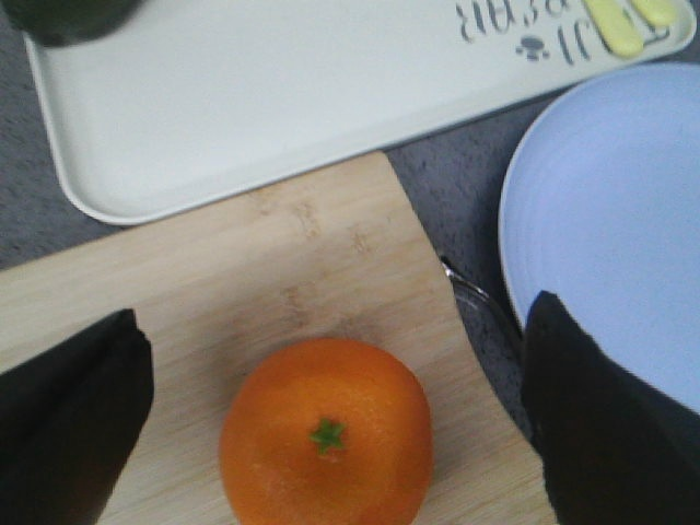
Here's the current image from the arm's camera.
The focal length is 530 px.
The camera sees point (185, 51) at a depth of 297 millimetres.
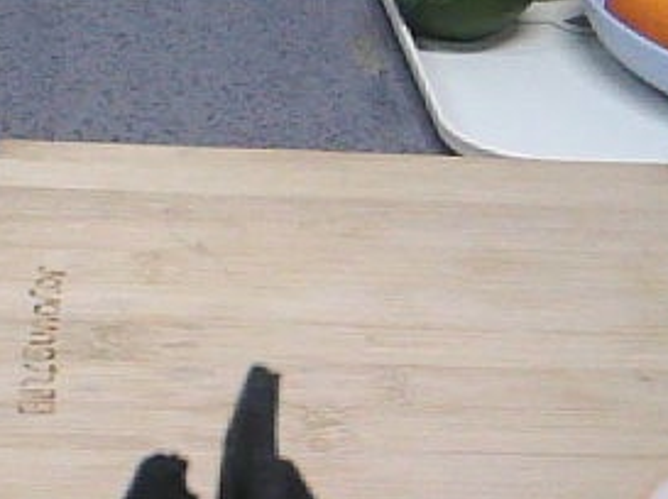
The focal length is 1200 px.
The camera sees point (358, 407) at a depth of 341 millimetres.
